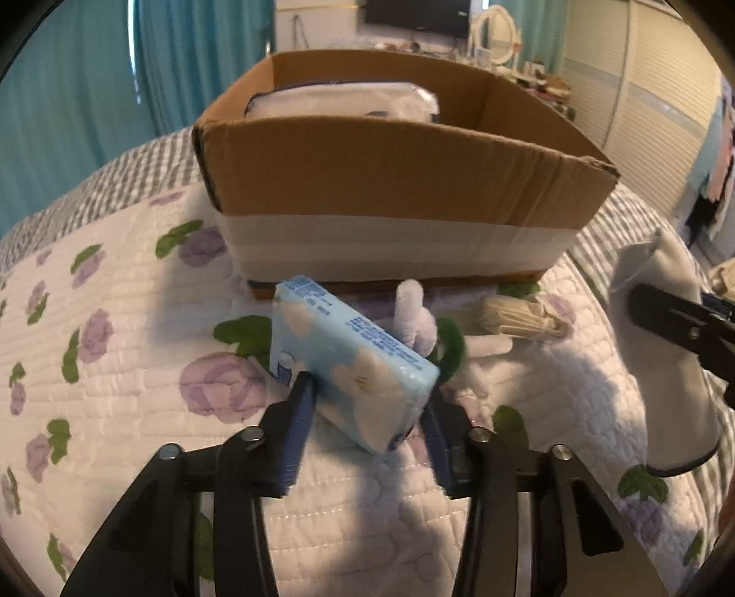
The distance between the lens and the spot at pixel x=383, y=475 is 11 centimeters.
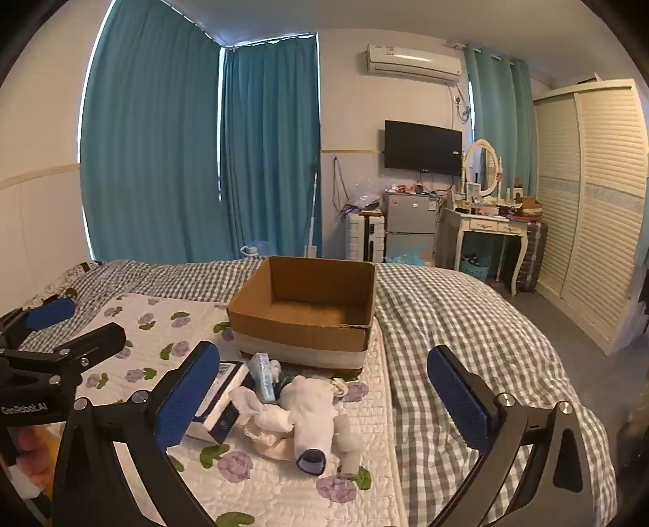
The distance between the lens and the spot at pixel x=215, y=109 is 172 centimeters.
